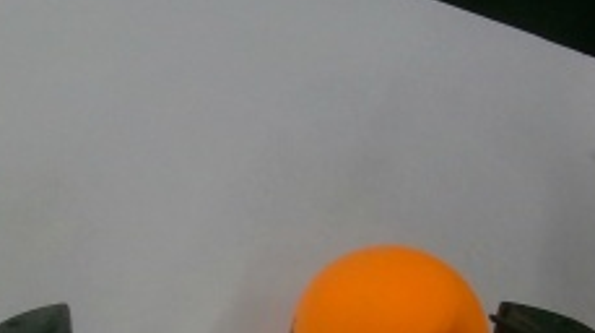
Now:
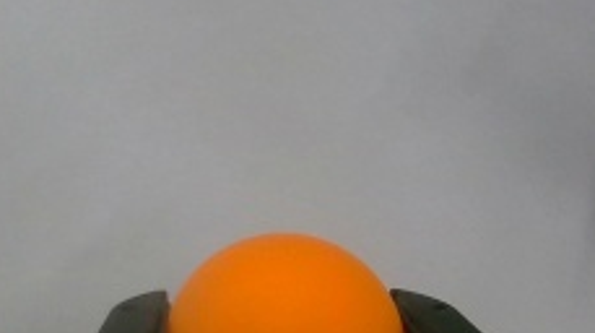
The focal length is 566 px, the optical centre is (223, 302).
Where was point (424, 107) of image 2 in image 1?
[257, 270]
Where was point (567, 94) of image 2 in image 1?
[474, 214]
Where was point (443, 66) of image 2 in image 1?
[289, 197]
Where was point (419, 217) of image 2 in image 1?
out of view
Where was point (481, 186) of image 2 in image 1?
out of view
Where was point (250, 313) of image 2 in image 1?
moved
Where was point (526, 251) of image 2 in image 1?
out of view
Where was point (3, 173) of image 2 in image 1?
out of view
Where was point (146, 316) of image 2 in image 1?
on the gripper
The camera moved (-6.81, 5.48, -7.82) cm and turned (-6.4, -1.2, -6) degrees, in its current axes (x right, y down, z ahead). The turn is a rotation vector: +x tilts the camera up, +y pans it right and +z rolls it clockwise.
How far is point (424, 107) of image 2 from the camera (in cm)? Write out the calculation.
In image 1: (257, 270)
Lens distortion: small
Corrected for the turn = (257, 270) rotated by (6.4, 1.2, 6) degrees = (276, 210)
Shift in x = 276 - 424 = -148 px
Pixels from centre = 276 - 223 = 53 px
Depth = (focal length × move right - pixels from centre × move ahead) / shift = (566 × (-6.81) - 53 × (-7.82)) / (-148) = (-3854.46 - (-414.46)) / (-148) = -3440 / (-148) = 23.2 cm
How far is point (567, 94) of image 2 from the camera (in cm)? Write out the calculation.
In image 1: (474, 214)
Lens distortion: small
Corrected for the turn = (474, 214) rotated by (6.4, 1.2, 6) degrees = (505, 175)
Shift in y = 175 - 94 = 81 px
Pixels from centre = 175 - 302 = -127 px
Depth = (focal length × move down - pixels from centre × move ahead) / shift = (566 × 5.48 - (-127) × (-7.82)) / 81 = (3101.68 - 993.14) / 81 = 2108.54 / 81 = 26.0 cm
